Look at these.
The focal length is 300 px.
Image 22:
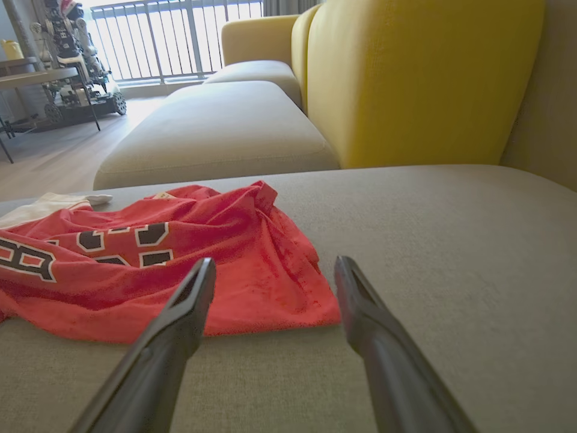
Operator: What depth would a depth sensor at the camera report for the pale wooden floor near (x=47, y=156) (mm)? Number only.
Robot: 1683
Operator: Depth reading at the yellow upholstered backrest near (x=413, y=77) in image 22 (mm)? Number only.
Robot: 505
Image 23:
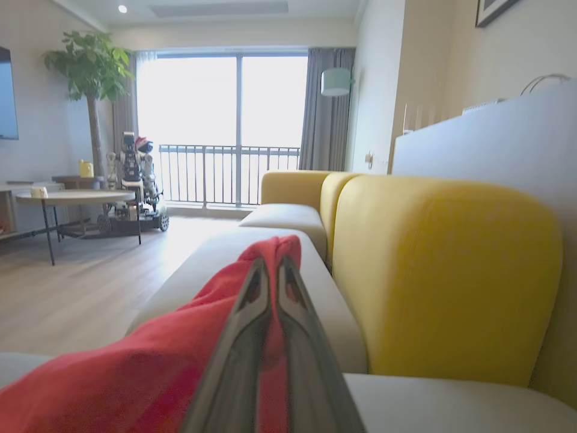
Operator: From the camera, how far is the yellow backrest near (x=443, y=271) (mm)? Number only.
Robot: 531
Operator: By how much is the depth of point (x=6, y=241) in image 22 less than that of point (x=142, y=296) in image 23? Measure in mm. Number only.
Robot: 1230
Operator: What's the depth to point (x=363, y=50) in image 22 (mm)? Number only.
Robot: 530
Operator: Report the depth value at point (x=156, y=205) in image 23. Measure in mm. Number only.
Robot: 2740
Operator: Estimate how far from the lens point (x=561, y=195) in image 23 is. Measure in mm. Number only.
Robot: 542
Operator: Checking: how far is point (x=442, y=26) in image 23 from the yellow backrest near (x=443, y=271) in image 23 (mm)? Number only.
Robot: 1574
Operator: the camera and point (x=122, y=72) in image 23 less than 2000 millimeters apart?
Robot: No
